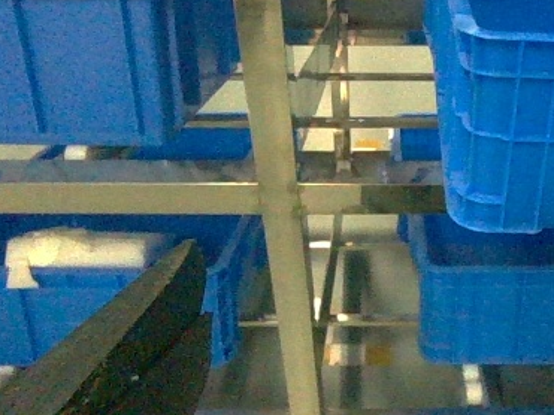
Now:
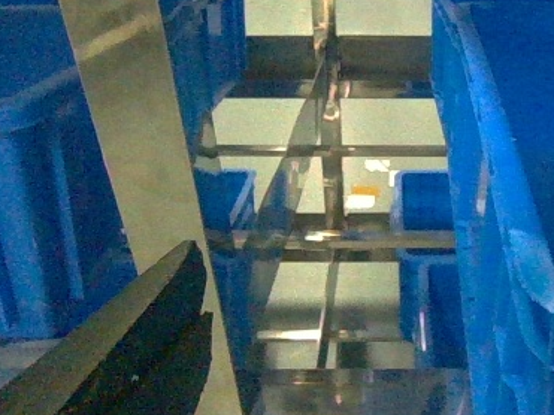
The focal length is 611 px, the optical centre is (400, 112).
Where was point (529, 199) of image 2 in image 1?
[469, 7]
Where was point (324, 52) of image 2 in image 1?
[335, 6]
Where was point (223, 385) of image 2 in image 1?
[285, 153]
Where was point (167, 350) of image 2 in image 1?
on the gripper
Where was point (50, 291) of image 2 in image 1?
[165, 112]
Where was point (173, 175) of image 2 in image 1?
out of view
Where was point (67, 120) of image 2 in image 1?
out of view
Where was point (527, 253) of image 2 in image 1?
[463, 18]
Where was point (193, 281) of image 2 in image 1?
on the gripper
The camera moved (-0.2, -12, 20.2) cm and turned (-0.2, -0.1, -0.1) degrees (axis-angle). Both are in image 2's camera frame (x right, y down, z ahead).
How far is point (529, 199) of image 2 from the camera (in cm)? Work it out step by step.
Same point in image 1: (469, 7)
Lens distortion: small
Without the rotation = (469, 7) rotated by (0.2, 0.1, 0.1) degrees = (470, 5)
Shift in y = 5 − 199 = -194 px
Pixels from centre = 5 − 112 = -107 px
Depth = (focal length × move down − pixels from centre × move ahead) ÷ shift = (611 × (-12) − (-107) × 20.2) ÷ (-194) = (-7332 − (-2161.4)) ÷ (-194) = -5170.6 ÷ (-194) = 26.7 cm
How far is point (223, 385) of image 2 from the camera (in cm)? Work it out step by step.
Same point in image 1: (285, 153)
Lens distortion: small
Without the rotation = (285, 153) rotated by (0.2, 0.1, 0.1) degrees = (286, 151)
Shift in y = 151 − 385 = -234 px
Pixels from centre = 151 − 112 = 39 px
Depth = (focal length × move down − pixels from centre × move ahead) ÷ shift = (611 × (-12) − 39 × 20.2) ÷ (-234) = (-7332 − 787.8) ÷ (-234) = -8119.8 ÷ (-234) = 34.7 cm
